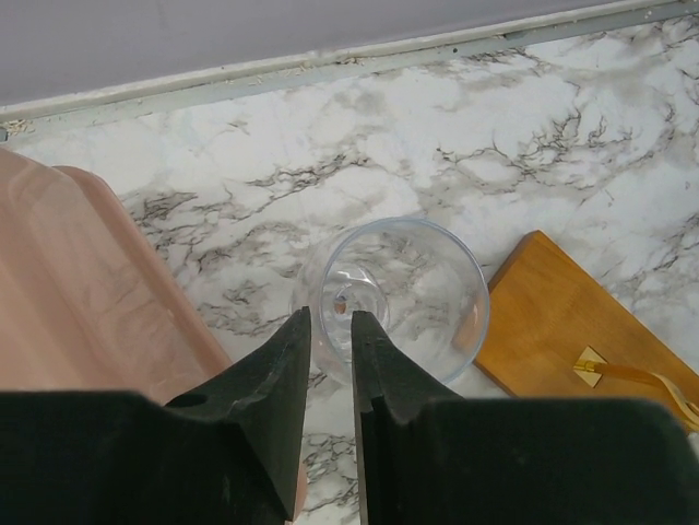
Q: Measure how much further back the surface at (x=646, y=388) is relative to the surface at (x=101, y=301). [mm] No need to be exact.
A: about 204 mm
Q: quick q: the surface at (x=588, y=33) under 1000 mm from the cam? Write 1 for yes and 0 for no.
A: 1
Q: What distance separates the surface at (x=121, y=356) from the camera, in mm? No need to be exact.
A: about 141 mm
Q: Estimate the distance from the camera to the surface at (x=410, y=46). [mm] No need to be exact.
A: about 378 mm
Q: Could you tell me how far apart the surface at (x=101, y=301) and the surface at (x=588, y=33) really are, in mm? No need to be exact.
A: about 474 mm
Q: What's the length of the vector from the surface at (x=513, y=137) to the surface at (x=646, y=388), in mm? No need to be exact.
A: about 243 mm
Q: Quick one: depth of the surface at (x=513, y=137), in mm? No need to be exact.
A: about 384 mm
